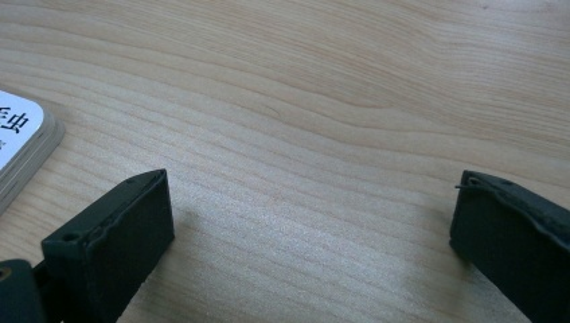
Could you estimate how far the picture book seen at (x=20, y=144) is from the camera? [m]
I'd say 0.100m.
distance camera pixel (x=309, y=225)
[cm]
The depth is 9.8cm.
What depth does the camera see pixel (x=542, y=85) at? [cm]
It's roughly 12.3cm from the lens.
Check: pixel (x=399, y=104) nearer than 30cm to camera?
Yes
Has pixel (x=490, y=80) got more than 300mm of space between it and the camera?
No
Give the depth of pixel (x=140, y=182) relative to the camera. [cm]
Around 7.4cm.
